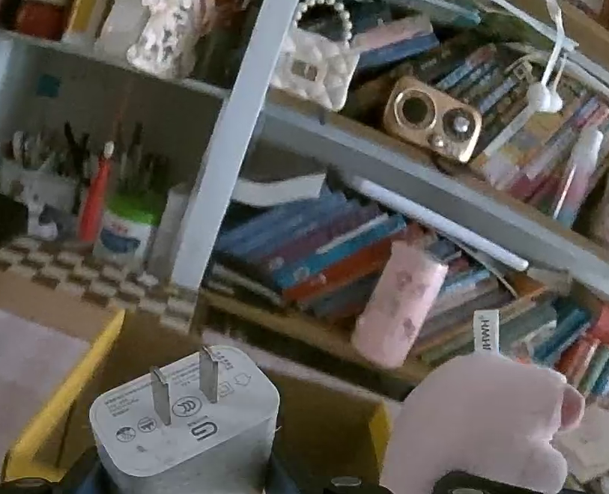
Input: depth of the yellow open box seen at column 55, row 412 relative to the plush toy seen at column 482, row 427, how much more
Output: Around 9.2 centimeters
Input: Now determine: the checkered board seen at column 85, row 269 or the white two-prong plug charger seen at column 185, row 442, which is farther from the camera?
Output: The checkered board
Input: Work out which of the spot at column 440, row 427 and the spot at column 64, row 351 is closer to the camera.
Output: The spot at column 440, row 427
